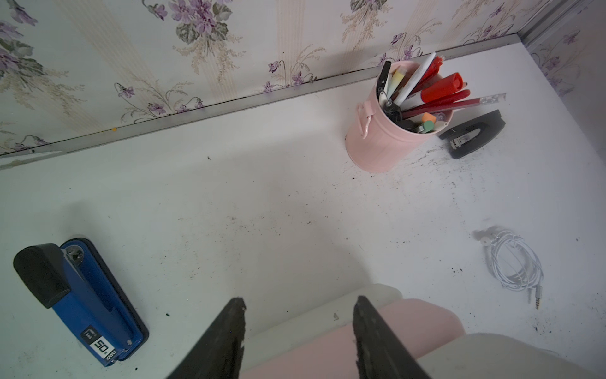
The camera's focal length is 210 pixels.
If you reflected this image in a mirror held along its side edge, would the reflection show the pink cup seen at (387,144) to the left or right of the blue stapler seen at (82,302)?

left

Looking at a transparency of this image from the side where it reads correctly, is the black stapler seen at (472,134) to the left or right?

right

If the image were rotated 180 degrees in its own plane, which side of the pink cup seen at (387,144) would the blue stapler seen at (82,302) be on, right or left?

right

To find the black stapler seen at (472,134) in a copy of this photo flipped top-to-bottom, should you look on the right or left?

right

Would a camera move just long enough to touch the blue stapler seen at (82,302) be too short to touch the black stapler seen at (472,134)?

yes

